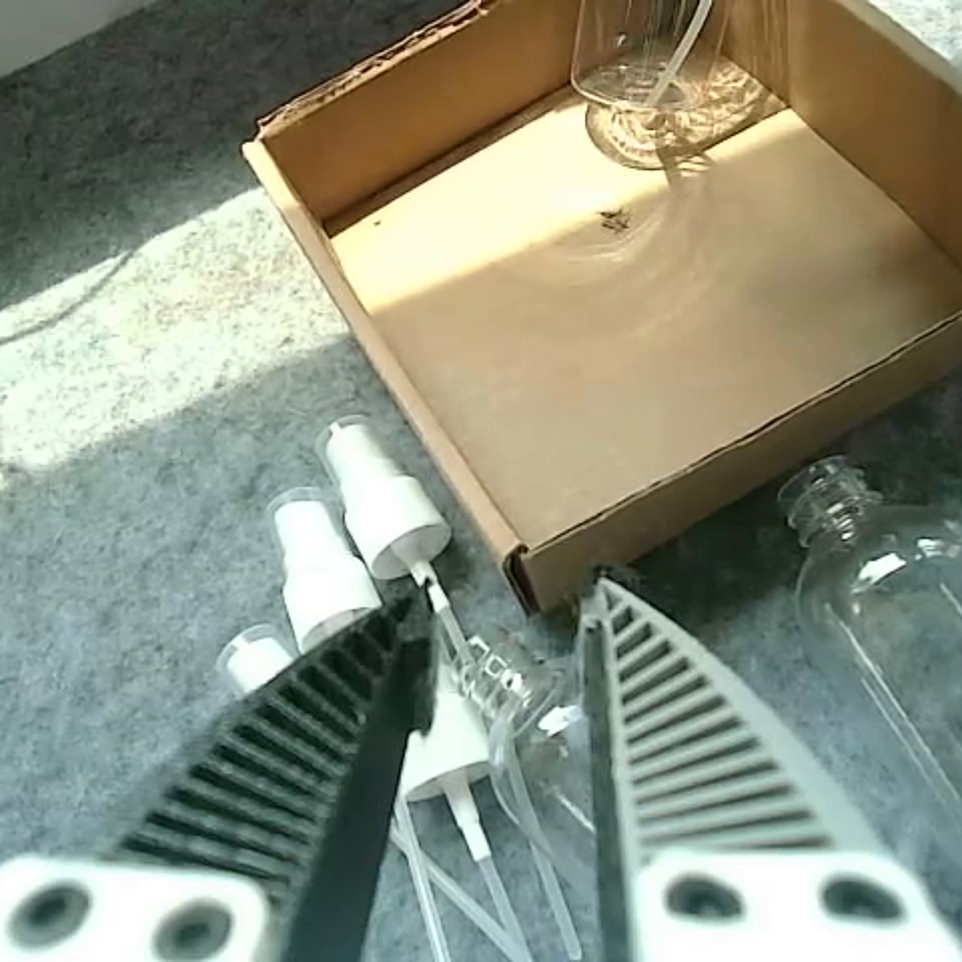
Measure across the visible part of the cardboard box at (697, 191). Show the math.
Actual span ≈ 15.5 cm
Endpoints: (383, 380), (929, 52)
Span in pixels = √((929 − 383)² + (380 − 52)²) = 637 px
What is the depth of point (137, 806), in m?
0.090
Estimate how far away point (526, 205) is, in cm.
27.6
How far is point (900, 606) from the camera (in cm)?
20.7
